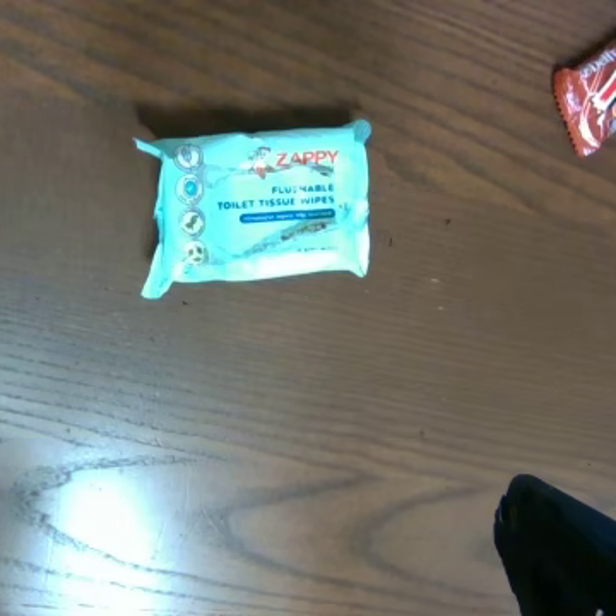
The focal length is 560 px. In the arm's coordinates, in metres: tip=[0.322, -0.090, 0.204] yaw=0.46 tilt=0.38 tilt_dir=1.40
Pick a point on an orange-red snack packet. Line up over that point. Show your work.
Orange-red snack packet: at (604, 88)
Going straight down, the gripper lands at: (136, 313)
Offset right in the picture ~ 0.281 m
Offset up in the picture ~ 0.134 m
Picture right, in the arm's axes = (cos(yaw), sin(yaw)) = (cos(0.46), sin(0.46)) = (0.896, 0.444)
Picture up, in the arm's axes = (-sin(yaw), cos(yaw)) = (-0.444, 0.896)
Move = offset right * picture right + offset up * picture up = 0.281 * (0.896, 0.444) + 0.134 * (-0.444, 0.896) = (0.192, 0.245) m
Target = tip + move = (0.322, -0.090) + (0.192, 0.245) = (0.514, 0.155) m
Length of the move = sqrt(0.192**2 + 0.245**2) = 0.311 m
Lined up before moving (within 0.02 m)? 0.311 >= 0.02, so no
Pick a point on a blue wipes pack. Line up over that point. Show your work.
Blue wipes pack: at (262, 211)
Going straight down, the gripper lands at: (136, 313)
Offset right in the picture ~ 0.060 m
Offset up in the picture ~ 0.055 m
Picture right, in the arm's axes = (cos(yaw), sin(yaw)) = (cos(0.46), sin(0.46)) = (0.896, 0.444)
Picture up, in the arm's axes = (-sin(yaw), cos(yaw)) = (-0.444, 0.896)
Move = offset right * picture right + offset up * picture up = 0.060 * (0.896, 0.444) + 0.055 * (-0.444, 0.896) = (0.029, 0.076) m
Target = tip + move = (0.322, -0.090) + (0.029, 0.076) = (0.351, -0.014) m
Length of the move = sqrt(0.029**2 + 0.076**2) = 0.081 m
Lined up before moving (within 0.02 m)? 0.081 >= 0.02, so no
